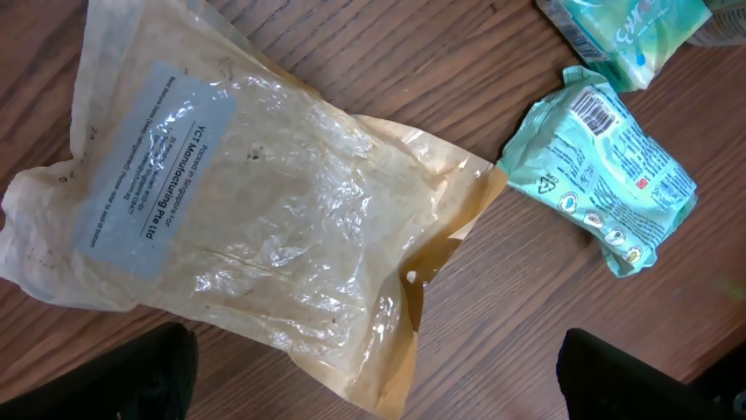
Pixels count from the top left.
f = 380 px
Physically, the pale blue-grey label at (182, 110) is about 7.8 centimeters in length.
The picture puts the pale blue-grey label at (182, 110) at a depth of 14.1 centimeters.
